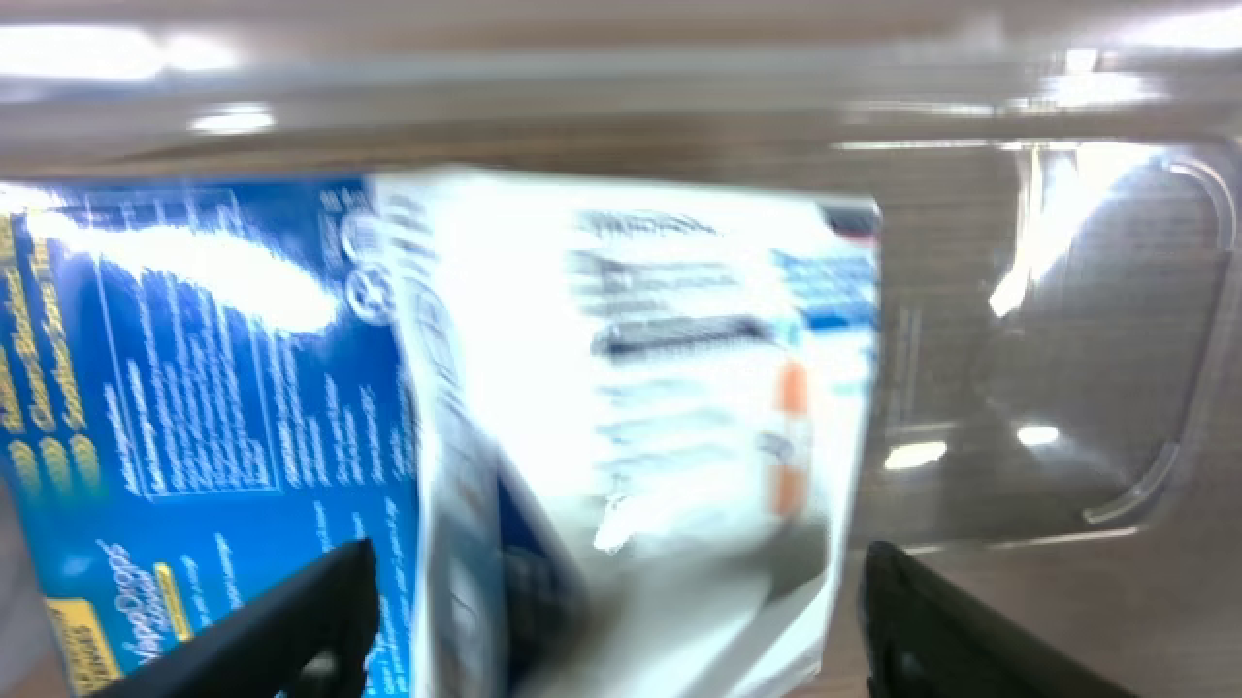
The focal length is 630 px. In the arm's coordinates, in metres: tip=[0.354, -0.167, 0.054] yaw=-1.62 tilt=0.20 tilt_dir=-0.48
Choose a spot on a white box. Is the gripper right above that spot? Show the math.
White box: at (641, 388)
Where the gripper would land: (610, 510)
Gap right in the image ≈ 0.005 m
Gap up in the image ≈ 0.021 m
Image right, in the arm's axes = (cos(yaw), sin(yaw)) = (cos(-1.62), sin(-1.62)) = (-0.049, -0.999)
Image up, in the arm's axes = (-sin(yaw), cos(yaw)) = (0.999, -0.049)
Move = gap right * image right + gap up * image up = 0.005 * (-0.049, -0.999) + 0.021 * (0.999, -0.049) = (0.021, -0.006) m
New position = tip + move = (0.354, -0.167) + (0.021, -0.006) = (0.375, -0.173) m
Distance to move = sqrt(0.021^2 + (-0.006)^2) = 0.022 m
Lined up (within 0.02 m)? 0.022 >= 0.02, so no
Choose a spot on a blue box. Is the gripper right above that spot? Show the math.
Blue box: at (195, 388)
Where the gripper would land: (610, 510)
Gap right in the image ≈ -0.075 m
Gap up in the image ≈ 0.019 m
Image right, in the arm's axes = (cos(yaw), sin(yaw)) = (cos(-1.62), sin(-1.62)) = (-0.049, -0.999)
Image up, in the arm's axes = (-sin(yaw), cos(yaw)) = (0.999, -0.049)
Move = gap right * image right + gap up * image up = -0.075 * (-0.049, -0.999) + 0.019 * (0.999, -0.049) = (0.023, 0.074) m
New position = tip + move = (0.354, -0.167) + (0.023, 0.074) = (0.377, -0.093) m
Distance to move = sqrt(0.023^2 + 0.074^2) = 0.077 m
Lined up (within 0.02 m)? 0.077 >= 0.02, so no
